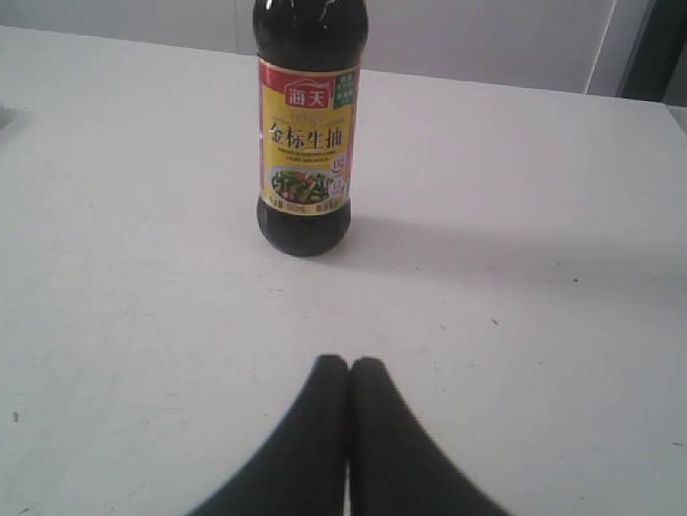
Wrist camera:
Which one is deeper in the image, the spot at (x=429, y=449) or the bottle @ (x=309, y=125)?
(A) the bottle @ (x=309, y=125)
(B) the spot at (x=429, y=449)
A
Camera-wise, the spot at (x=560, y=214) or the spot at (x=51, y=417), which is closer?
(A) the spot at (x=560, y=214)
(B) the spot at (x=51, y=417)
B
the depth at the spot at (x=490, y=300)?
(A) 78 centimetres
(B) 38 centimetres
B
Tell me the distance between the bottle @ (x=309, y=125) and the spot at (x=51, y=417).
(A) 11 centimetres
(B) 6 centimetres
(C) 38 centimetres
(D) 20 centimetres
D
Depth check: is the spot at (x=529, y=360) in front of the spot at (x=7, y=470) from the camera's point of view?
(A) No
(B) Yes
A
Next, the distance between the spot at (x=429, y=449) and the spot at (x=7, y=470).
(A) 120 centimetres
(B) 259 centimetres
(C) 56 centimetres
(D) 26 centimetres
D
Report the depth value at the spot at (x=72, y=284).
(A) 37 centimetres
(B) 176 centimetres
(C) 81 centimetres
A
